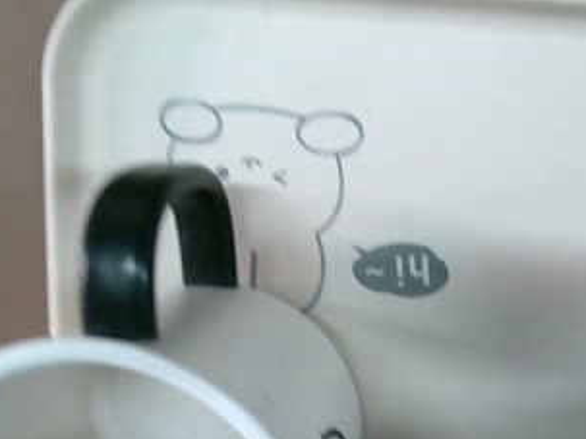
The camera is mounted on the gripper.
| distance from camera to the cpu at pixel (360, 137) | not found |
| white cup (x, y) | (250, 405) |
| the spot at pixel (242, 354) camera distance | 6.6 in |
